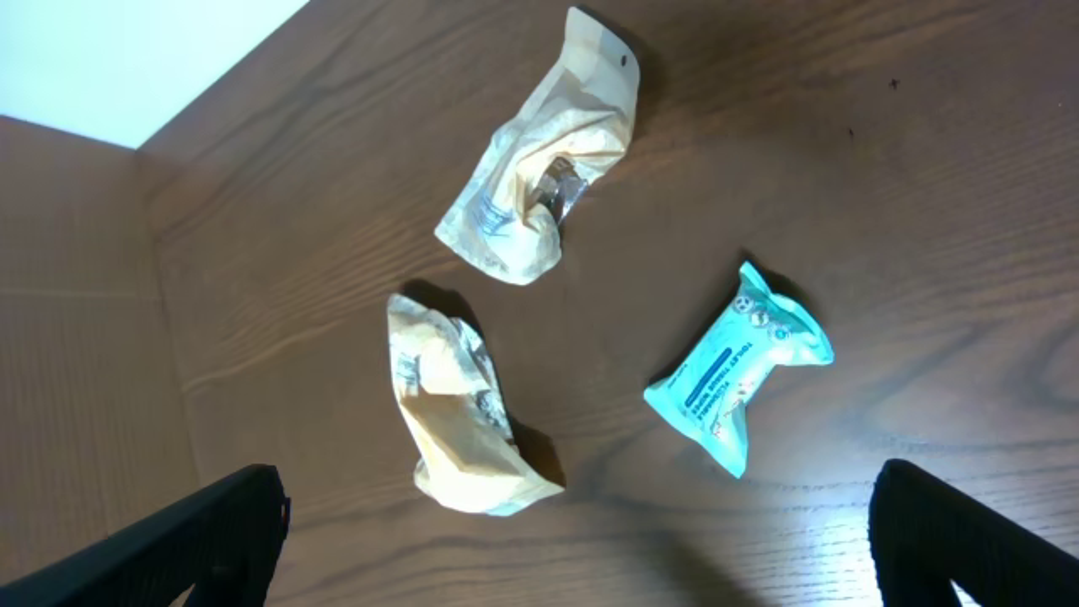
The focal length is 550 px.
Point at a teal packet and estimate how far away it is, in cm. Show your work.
Pixel: (766, 334)
Edges: (690, 435), (795, 303)
Size in the image = √((795 - 690)² + (435 - 303)²) = 169 px
Physical size ≈ 11.0 cm
Distance = focal length · physical size / size in the image = 550 · 11.0 / 169 = 35.8 cm
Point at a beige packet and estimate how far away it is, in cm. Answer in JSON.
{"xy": [474, 472], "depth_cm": 42.6}
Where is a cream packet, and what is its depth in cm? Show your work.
Pixel: (560, 144)
Edges: (482, 268), (621, 43)
Size in the image = √((621 - 482)² + (268 - 43)²) = 264 px
Physical size ≈ 20.3 cm
Distance = focal length · physical size / size in the image = 550 · 20.3 / 264 = 42.3 cm
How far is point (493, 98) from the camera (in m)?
0.491
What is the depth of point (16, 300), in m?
0.583
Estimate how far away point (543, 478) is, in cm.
45.9
